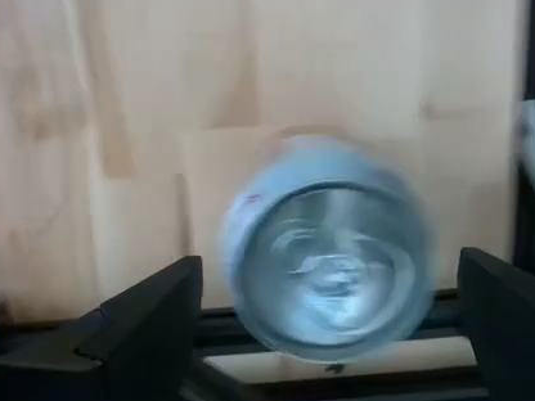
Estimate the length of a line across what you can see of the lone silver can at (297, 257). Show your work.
True span ≈ 5.7 cm
Edge pixels: (226, 283), (422, 213)
Span in the image = √((422 - 226)² + (283 - 213)²) = 208 px
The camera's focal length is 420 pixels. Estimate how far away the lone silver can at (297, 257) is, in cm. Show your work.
Distance = focal length · true span / span in the image = 420 · 5.7 / 208 = 11.5 cm
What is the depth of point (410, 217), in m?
0.113
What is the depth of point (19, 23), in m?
0.208
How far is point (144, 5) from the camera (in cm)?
20.9
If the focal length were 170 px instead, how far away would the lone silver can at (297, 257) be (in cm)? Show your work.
Distance = focal length · true span / span in the image = 170 · 5.7 / 208 = 4.7 cm
